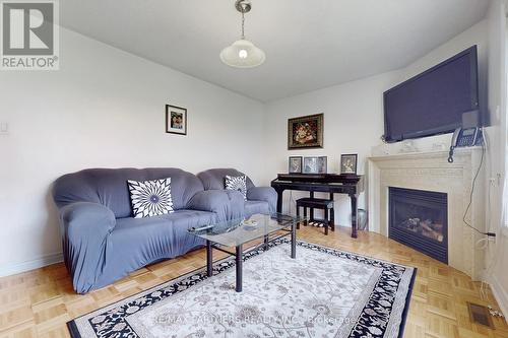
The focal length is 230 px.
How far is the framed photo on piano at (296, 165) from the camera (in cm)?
412.5
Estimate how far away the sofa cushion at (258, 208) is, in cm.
306.6
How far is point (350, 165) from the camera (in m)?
3.52
